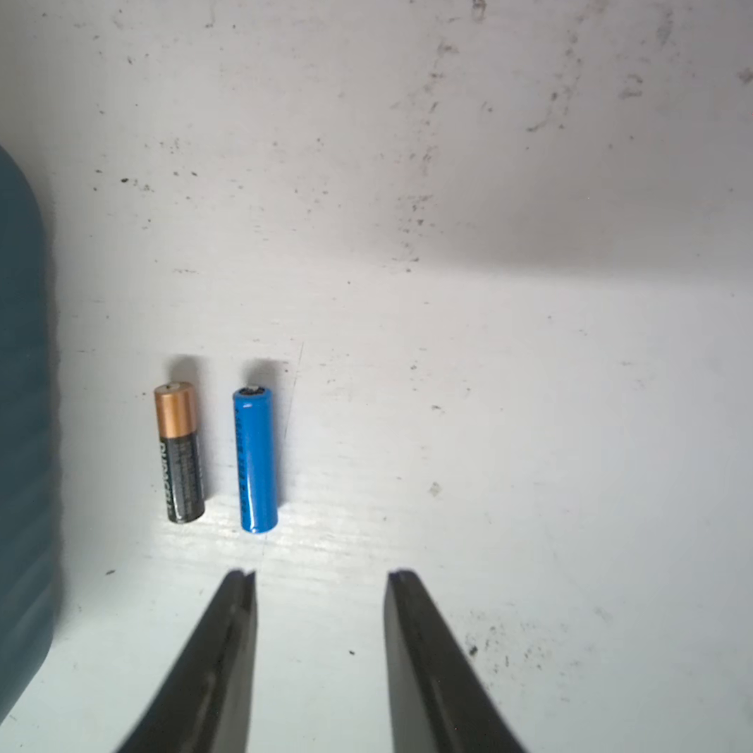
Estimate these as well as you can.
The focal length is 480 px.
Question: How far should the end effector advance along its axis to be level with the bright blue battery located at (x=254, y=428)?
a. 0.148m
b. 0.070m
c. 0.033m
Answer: b. 0.070m

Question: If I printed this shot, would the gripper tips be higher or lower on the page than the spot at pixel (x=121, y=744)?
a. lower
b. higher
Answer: b. higher

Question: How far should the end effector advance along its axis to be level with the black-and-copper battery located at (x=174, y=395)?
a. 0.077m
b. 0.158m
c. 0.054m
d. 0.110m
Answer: a. 0.077m

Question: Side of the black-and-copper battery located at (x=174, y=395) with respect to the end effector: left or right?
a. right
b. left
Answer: b. left

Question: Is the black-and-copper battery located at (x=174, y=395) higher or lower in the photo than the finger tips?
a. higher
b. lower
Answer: a. higher

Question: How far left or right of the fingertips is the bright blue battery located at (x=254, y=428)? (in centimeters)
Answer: Left: 2.0cm.

